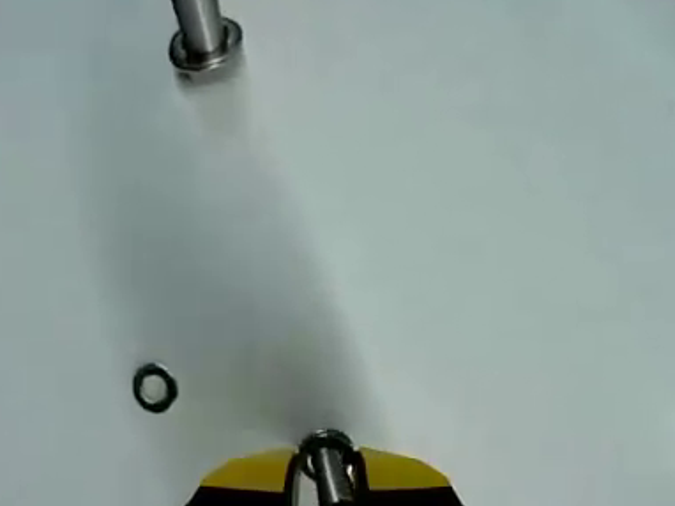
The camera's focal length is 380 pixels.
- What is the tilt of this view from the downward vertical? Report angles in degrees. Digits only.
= 16
